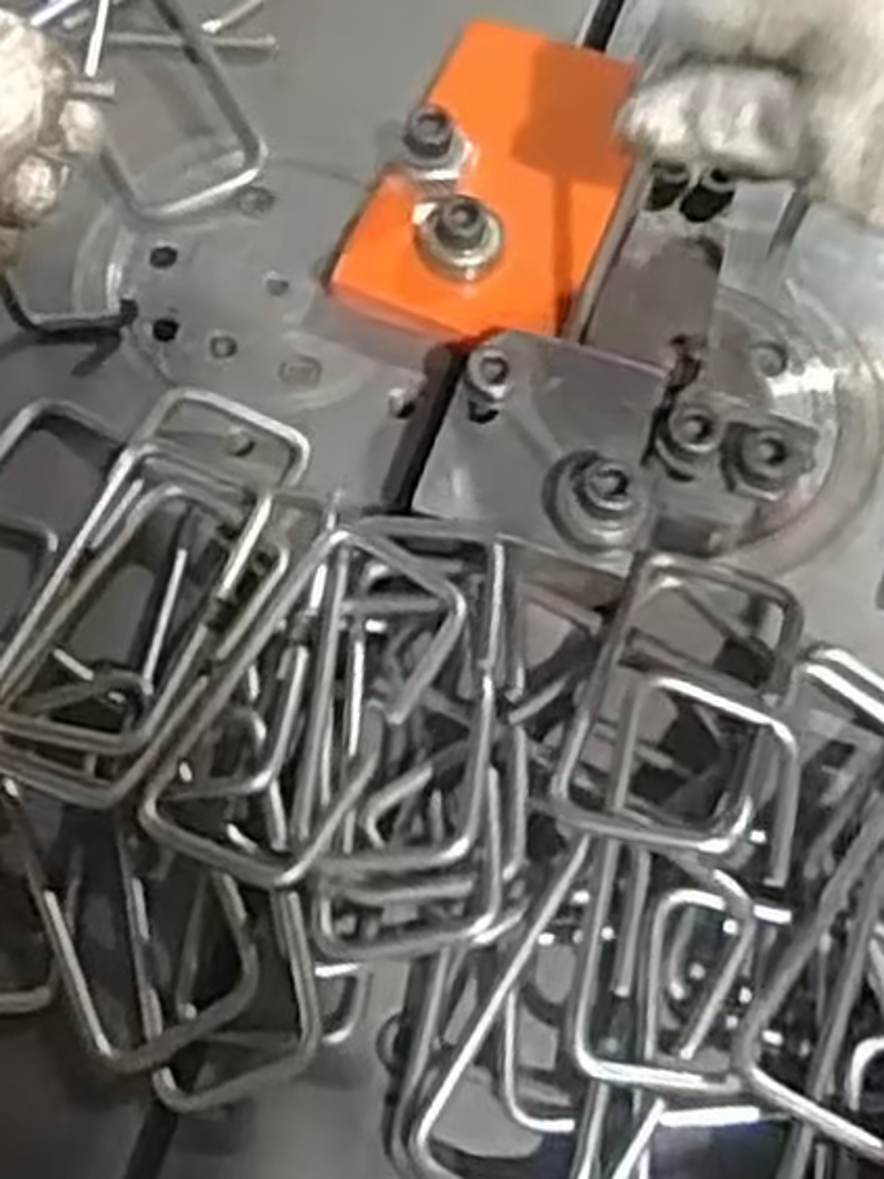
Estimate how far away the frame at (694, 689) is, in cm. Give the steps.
Endpoints: (727, 565), (635, 844)
True span ≈ 8.0 cm
Span in pixels = √((727 - 635)² + (844 - 565)²) = 294 px
Focal length ≈ 1470 px
Distance = focal length · true span / span in pixels = 1470 · 8.0 / 294 = 40.0 cm
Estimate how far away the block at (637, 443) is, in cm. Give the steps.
Endpoints: (448, 397), (798, 488)
True span ≈ 10.6 cm
Span in pixels = √((798 - 448)² + (488 - 397)²) = 362 px
Distance = focal length · true span / span in pixels = 1470 · 10.6 / 362 = 43.0 cm
